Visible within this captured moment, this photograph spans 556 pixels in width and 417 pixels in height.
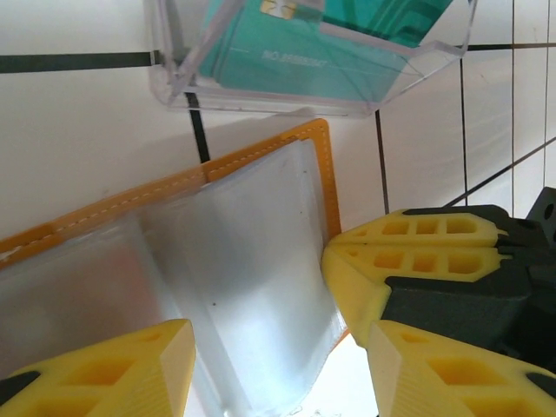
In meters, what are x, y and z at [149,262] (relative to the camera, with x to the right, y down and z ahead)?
(-0.035, 0.015, 0.095)

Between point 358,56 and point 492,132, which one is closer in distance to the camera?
point 358,56

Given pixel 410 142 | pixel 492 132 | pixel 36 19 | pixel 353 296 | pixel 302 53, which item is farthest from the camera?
pixel 492 132

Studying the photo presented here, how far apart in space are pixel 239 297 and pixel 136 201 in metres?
0.044

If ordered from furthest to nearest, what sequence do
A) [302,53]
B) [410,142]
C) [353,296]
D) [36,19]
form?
[410,142]
[353,296]
[302,53]
[36,19]

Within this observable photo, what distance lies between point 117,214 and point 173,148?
1.04 inches

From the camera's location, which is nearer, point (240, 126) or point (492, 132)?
point (240, 126)

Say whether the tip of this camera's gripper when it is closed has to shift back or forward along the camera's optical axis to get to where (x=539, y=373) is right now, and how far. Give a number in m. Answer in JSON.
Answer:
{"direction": "back", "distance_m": 0.030}

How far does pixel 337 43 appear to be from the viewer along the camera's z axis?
0.102 metres

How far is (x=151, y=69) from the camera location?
101mm

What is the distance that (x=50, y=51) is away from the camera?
0.085 metres

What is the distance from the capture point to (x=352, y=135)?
162 millimetres

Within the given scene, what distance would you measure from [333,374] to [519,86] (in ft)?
0.979

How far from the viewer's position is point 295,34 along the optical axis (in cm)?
9.2

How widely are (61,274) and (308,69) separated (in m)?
0.095

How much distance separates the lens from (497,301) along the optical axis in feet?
0.314

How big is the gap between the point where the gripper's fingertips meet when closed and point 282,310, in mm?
32

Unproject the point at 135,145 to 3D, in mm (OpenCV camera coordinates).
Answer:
(-41, -19, 100)

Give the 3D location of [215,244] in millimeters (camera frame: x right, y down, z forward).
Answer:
(-18, 10, 103)

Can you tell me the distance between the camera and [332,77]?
12.4 cm

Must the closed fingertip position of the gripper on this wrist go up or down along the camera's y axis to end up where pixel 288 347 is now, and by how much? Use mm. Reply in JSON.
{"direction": "down", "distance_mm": 18}

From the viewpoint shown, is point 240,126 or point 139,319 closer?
point 139,319

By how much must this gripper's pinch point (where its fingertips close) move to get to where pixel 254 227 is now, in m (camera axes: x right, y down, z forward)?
(-0.008, -0.029, 0.019)

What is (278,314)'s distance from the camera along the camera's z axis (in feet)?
0.406

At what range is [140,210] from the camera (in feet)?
0.321

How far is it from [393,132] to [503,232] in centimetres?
8.2

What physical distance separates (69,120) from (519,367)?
0.383 feet
